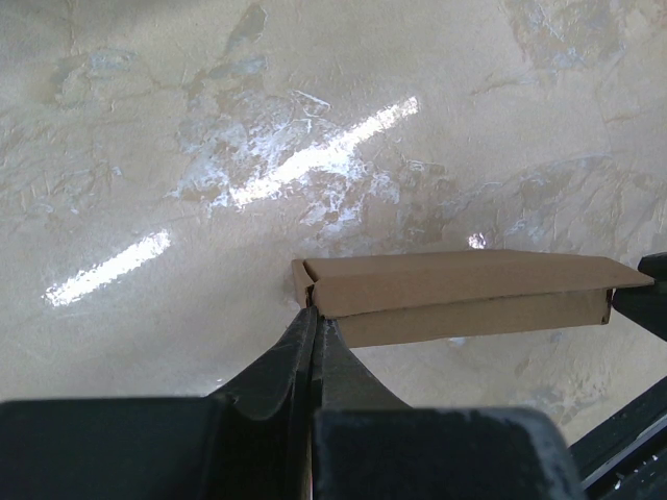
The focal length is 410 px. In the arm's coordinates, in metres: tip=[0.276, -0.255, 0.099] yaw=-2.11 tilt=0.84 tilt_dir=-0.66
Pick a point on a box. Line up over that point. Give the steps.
Box: pixel (386, 299)
Spot straight below the gripper: (303, 294)
Error right in the image ~ 0.023 m
Error up in the image ~ 0.008 m
Image right, in the arm's axes = (cos(yaw), sin(yaw)) = (cos(-2.11), sin(-2.11)) = (-0.513, -0.858)
Image up, in the arm's axes = (-sin(yaw), cos(yaw)) = (0.858, -0.513)
Move = error right * image right + error up * image up = 0.023 * (-0.513, -0.858) + 0.008 * (0.858, -0.513) = (-0.005, -0.024) m
Target = tip + move = (0.276, -0.255) + (-0.005, -0.024) = (0.271, -0.279) m
Length of the move = sqrt((-0.005)**2 + (-0.024)**2) = 0.025 m
Already lined up (within 0.02 m)? 0.025 >= 0.02, so no
